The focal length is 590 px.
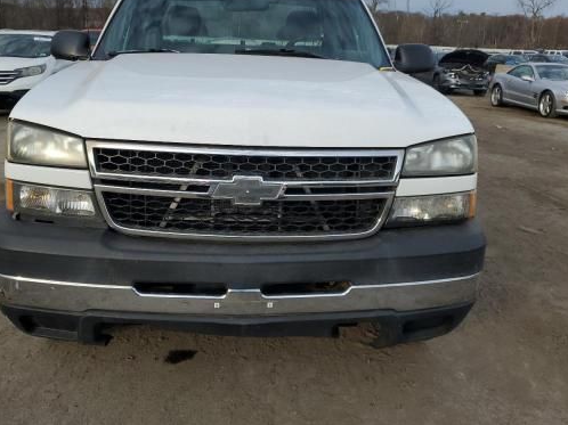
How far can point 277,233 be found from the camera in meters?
2.33

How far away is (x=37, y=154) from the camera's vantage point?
2.31m

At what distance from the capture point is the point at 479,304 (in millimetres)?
3775

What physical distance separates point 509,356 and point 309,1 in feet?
8.34

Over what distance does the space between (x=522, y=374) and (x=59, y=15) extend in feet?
203

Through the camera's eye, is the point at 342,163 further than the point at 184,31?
No

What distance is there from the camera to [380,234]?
2.41m

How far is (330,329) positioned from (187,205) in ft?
2.50

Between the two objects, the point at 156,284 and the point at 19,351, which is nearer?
the point at 156,284

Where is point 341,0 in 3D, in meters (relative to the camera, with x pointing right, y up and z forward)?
(0.40, 1.48, 4.05)

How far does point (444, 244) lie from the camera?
2391 mm

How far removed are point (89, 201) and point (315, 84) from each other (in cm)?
115

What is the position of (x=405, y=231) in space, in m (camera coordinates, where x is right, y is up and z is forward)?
(0.50, -0.08, 2.43)

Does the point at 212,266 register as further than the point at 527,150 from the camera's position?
No

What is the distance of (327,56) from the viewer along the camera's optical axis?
366cm

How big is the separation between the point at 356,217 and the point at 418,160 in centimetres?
34

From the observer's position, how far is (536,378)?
2.98 m

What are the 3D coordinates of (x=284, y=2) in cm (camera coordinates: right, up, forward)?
(0, 141, 388)

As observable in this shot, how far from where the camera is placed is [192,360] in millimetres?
2967

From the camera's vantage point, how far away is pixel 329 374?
9.55 ft

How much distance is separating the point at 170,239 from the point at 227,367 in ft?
3.03

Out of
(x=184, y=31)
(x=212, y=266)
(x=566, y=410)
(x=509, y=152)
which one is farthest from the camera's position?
(x=509, y=152)

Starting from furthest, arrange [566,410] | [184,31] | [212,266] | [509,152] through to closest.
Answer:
1. [509,152]
2. [184,31]
3. [566,410]
4. [212,266]
